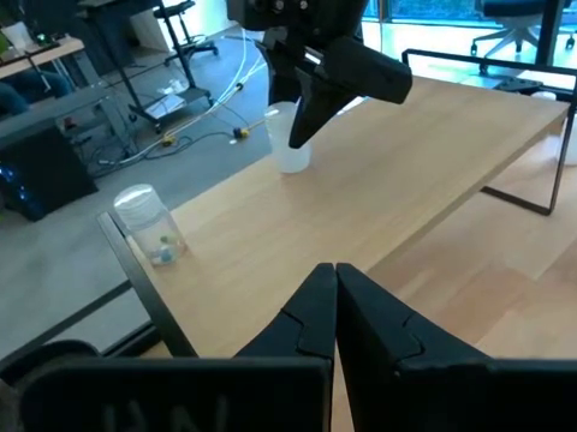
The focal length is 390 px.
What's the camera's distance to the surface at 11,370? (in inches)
13 in.
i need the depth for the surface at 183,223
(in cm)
36 cm.
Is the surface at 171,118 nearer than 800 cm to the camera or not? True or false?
True.
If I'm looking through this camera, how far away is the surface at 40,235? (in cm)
245 cm.
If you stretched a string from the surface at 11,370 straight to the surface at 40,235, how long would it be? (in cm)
248 cm.
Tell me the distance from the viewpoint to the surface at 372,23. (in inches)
139 in.
